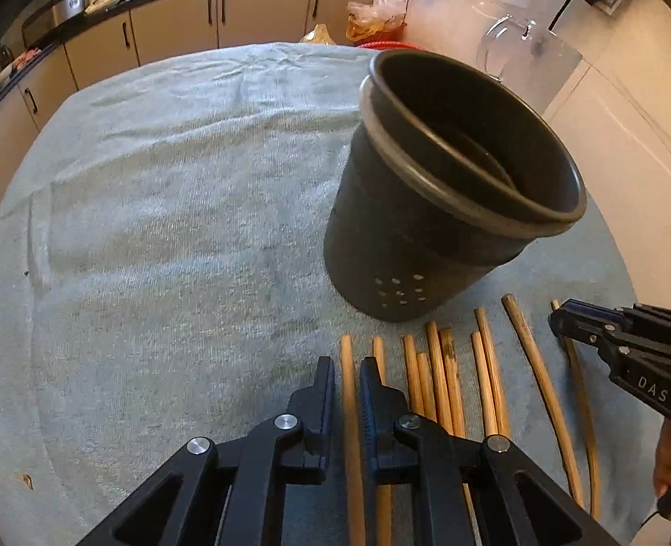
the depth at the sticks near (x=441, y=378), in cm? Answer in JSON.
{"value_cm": 12.7}
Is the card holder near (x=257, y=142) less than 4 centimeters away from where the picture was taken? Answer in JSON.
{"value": null}
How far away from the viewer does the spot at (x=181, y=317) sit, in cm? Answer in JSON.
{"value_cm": 12.3}
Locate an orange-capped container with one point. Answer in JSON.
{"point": null}
